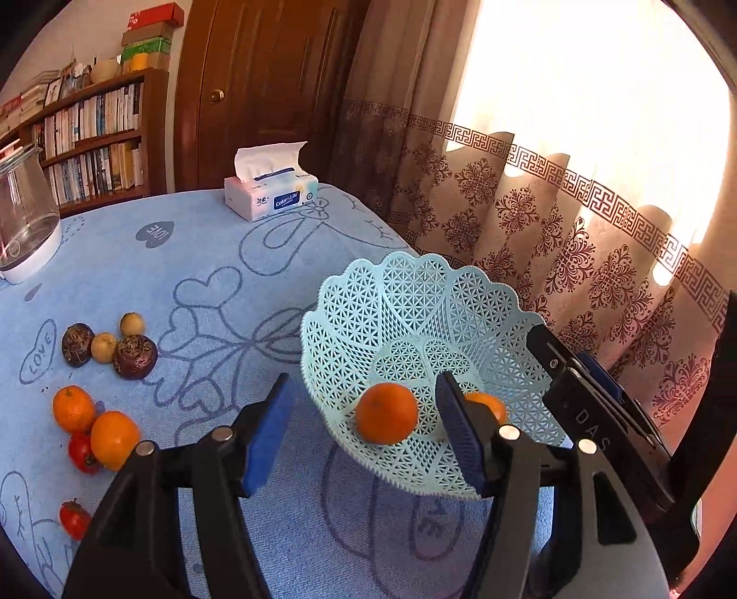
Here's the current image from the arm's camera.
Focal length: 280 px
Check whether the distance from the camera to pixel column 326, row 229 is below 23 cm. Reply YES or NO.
NO
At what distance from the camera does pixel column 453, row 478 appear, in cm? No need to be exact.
14 cm
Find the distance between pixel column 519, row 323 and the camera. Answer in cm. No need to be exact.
25 cm
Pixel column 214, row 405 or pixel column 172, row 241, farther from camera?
pixel column 172, row 241
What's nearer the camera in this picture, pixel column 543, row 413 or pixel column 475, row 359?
pixel column 543, row 413
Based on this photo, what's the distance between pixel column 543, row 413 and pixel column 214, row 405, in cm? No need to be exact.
25 cm
